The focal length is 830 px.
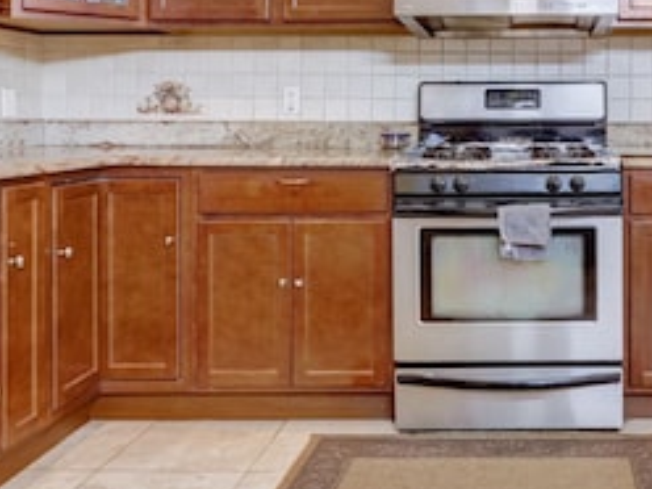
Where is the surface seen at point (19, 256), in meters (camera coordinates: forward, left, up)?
(2.78, 0.87, -0.01)

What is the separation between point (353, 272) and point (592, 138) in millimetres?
1142

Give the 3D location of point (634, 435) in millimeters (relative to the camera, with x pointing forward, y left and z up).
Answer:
(2768, -1043, -650)

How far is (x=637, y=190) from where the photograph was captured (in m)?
2.75

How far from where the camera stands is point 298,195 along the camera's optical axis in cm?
303

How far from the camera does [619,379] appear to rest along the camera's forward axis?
9.23 feet

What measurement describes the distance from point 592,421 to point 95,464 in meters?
1.60

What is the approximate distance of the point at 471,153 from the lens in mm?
3034

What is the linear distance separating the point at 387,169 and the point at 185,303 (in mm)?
856

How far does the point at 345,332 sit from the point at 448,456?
1.89 ft

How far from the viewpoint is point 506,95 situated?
333 cm

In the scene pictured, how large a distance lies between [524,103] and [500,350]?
105 cm

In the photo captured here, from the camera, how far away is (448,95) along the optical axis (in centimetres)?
340

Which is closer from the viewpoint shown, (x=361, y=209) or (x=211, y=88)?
(x=361, y=209)

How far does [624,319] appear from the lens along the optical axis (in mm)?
2820

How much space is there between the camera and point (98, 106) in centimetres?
382

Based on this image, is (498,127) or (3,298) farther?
(498,127)

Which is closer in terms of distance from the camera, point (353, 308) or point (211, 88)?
point (353, 308)

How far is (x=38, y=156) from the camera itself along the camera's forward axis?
3236 mm

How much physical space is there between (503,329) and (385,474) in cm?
61

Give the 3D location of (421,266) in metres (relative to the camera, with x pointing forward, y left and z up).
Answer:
(2.92, -0.34, -0.08)
